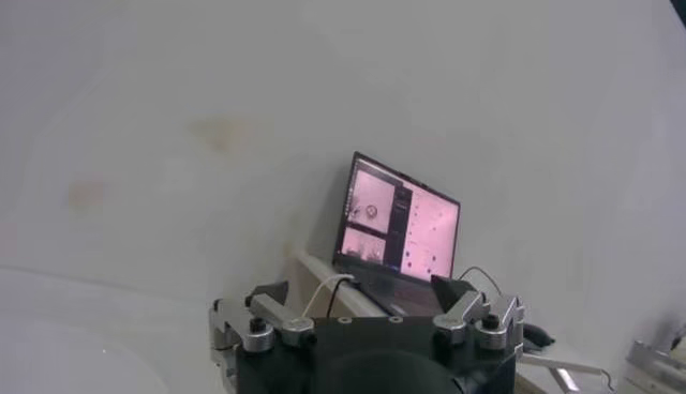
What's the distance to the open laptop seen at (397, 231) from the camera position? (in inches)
approx. 32 inches
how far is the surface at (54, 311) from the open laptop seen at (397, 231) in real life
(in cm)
approx. 63 centimeters
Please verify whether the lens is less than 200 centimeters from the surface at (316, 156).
yes
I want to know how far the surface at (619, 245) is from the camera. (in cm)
approx. 150 centimeters
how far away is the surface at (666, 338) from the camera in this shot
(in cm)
approx. 170 centimeters
